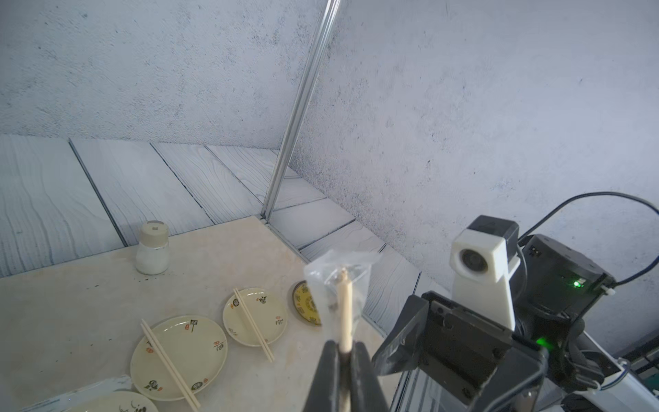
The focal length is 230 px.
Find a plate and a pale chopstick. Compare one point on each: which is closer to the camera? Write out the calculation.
Plate: pixel (191, 336), depth ≈ 46.5 cm
Pale chopstick: pixel (250, 319), depth ≈ 54.1 cm
Depths: 46.5 < 54.1
Answer: plate
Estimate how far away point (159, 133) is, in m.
0.51
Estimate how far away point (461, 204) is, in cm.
59.7
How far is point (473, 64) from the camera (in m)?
0.53
